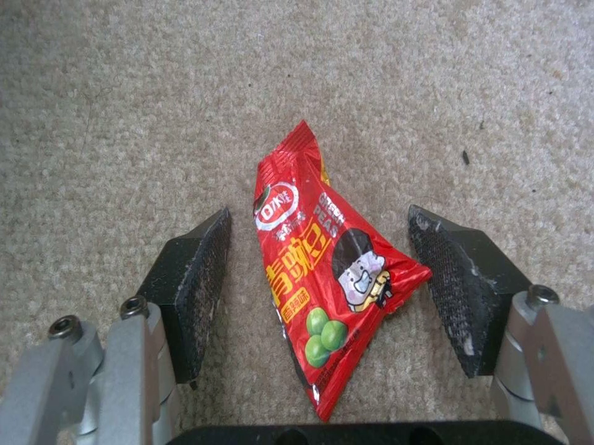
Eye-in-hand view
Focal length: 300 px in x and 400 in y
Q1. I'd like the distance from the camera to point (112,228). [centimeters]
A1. 14.1 centimetres

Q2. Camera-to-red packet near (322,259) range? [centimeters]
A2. 12.3 centimetres

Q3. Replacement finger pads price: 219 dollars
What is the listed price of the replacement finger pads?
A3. 219 dollars

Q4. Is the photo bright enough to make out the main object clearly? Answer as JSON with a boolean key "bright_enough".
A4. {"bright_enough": true}

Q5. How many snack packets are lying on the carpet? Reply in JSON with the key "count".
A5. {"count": 1}

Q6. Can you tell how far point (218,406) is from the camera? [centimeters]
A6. 12.8 centimetres

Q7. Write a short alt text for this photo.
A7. Red green pea snack packet between gripper fingers on carpet

